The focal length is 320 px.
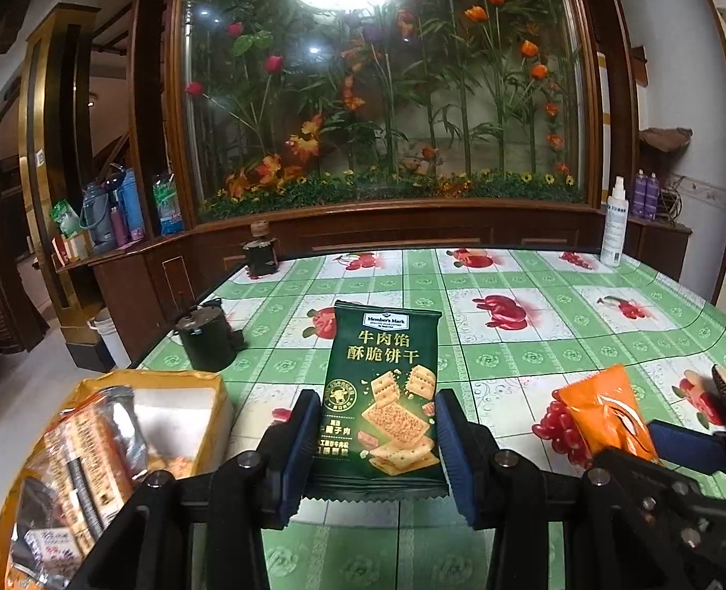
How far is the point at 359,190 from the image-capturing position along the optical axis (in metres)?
1.259

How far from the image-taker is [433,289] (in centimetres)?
45.2

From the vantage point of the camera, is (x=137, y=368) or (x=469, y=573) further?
(x=137, y=368)

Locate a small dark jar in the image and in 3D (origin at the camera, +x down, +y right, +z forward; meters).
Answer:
[260,257], at (-0.069, -0.186, 0.557)

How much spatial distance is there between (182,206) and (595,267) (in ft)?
4.896

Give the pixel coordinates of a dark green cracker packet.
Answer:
(385,389)

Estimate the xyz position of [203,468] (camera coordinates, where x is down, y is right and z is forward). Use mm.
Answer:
(110, -105, 166)

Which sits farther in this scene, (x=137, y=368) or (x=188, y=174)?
(x=188, y=174)

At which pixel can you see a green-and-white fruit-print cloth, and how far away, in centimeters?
[536, 327], 33.6 centimeters

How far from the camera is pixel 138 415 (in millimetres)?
236

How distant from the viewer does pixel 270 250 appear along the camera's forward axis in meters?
0.563

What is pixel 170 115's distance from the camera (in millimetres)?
1054

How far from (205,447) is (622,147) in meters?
1.789

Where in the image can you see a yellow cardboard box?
(94, 431)

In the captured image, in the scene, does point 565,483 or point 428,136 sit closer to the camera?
point 565,483

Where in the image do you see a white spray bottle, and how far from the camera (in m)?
(613, 223), 0.454 m

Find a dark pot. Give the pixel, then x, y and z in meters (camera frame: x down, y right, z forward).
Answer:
[205, 338], at (0.043, -0.163, 0.300)

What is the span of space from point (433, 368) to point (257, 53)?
1433 mm

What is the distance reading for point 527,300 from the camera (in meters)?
0.394

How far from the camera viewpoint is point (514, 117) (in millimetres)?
1100

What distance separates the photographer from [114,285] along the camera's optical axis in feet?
4.012

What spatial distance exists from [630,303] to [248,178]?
4.421ft

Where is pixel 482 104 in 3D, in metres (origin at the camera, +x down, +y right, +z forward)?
(-0.802, 0.484, 1.093)
